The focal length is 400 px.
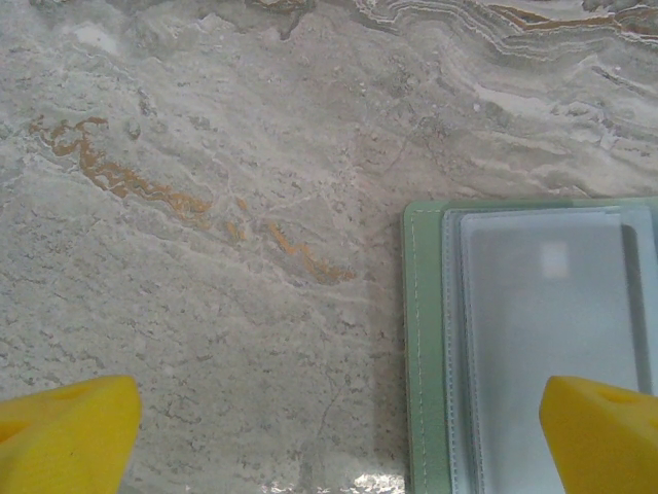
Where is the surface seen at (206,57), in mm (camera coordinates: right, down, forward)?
(-46, -68, 144)

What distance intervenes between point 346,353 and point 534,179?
0.09 meters

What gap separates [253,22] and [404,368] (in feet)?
0.44

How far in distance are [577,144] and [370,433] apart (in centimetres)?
12.1

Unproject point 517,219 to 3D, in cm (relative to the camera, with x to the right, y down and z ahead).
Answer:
(6.2, -1.0, 13.7)

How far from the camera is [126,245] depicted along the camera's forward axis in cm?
13.7

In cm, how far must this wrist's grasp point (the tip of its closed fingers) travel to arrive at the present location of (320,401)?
4.1

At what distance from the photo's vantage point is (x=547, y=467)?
5.03 inches

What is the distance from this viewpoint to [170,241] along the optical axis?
0.448 ft

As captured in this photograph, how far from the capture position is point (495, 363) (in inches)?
5.17

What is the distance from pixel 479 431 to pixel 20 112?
0.630 ft

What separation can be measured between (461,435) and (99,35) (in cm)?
18.8

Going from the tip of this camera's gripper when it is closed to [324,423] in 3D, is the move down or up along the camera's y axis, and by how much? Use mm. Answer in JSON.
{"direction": "down", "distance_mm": 22}

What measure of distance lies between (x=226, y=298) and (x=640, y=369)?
5.44 inches

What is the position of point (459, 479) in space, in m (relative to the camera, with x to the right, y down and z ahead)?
(0.040, 0.074, 0.127)

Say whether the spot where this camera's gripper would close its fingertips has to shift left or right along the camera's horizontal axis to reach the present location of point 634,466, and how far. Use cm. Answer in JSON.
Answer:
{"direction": "right", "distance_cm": 4.8}

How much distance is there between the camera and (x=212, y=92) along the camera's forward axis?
0.14 metres

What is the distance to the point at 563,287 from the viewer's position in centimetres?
13.4

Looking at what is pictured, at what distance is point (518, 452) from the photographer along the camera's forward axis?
0.421 ft

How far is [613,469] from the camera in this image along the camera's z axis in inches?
2.78

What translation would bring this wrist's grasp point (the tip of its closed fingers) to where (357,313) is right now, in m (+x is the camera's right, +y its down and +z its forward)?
(0.006, -0.013, 0.041)

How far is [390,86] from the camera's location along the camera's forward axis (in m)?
0.14
